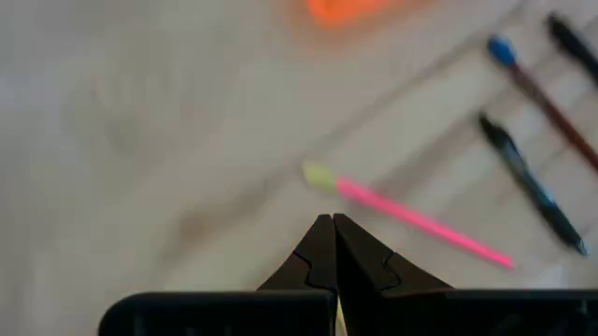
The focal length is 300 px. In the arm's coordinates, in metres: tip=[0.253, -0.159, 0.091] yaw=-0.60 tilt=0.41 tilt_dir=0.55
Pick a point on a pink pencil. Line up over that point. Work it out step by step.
Pink pencil: pixel (418, 222)
Where the gripper would land: (291, 201)
Offset right in the picture ≈ 0.095 m
Offset up in the picture ≈ -0.017 m
Picture right, in the arm's axes = (cos(yaw), sin(yaw)) = (cos(-0.60), sin(-0.60)) = (0.825, -0.565)
Picture up, in the arm's axes = (-sin(yaw), cos(yaw)) = (0.565, 0.825)
Move = offset right × picture right + offset up × picture up = 0.095 × (0.825, -0.565) + (-0.017) × (0.565, 0.825) = (0.069, -0.068) m
Target = tip + move = (0.253, -0.159) + (0.069, -0.068) = (0.322, -0.227) m
Length of the move = √(0.069² + (-0.068)²) = 0.097 m
Lined up before moving (within 0.02 m)? 0.097 ≥ 0.02, so no
